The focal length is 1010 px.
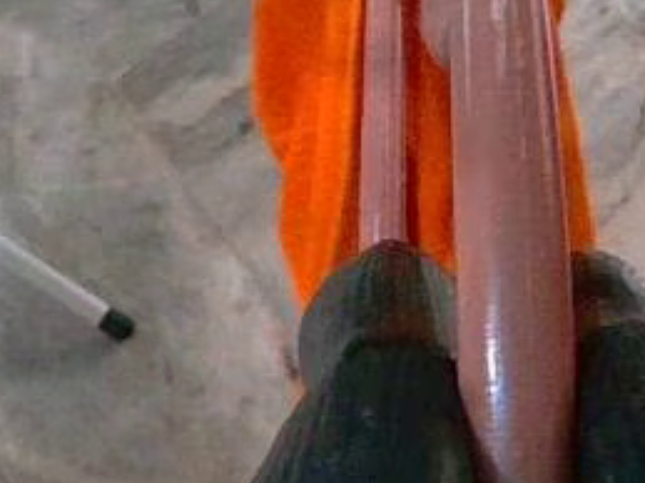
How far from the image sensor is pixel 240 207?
117.6 centimetres

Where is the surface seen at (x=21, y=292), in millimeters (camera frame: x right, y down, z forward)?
(-322, 56, 1122)

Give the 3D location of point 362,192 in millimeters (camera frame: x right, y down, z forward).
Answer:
(5, -6, 126)

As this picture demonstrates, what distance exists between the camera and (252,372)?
104.3 cm

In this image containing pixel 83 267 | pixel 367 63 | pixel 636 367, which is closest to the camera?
pixel 636 367

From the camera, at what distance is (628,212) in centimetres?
114.5

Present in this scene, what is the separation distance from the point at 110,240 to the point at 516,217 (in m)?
1.11

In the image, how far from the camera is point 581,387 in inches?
2.71

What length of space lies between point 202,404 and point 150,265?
18.8 cm

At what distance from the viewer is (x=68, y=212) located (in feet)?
3.89

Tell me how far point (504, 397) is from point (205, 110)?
4.035 feet

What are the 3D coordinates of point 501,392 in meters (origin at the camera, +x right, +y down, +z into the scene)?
(0.012, 0.010, 0.066)

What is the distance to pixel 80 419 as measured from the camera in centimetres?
102.5

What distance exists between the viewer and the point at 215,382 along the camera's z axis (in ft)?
3.41

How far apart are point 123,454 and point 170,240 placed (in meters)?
0.26

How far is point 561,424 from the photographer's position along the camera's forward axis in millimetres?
66

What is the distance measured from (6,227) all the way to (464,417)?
116.9 centimetres

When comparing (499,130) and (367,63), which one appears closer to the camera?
(499,130)

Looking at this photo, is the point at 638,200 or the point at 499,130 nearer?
the point at 499,130

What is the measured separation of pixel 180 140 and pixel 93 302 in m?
0.27

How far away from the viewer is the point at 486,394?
6.7 centimetres

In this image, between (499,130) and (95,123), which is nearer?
(499,130)

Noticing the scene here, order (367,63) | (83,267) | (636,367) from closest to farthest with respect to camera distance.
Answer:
(636,367) → (367,63) → (83,267)
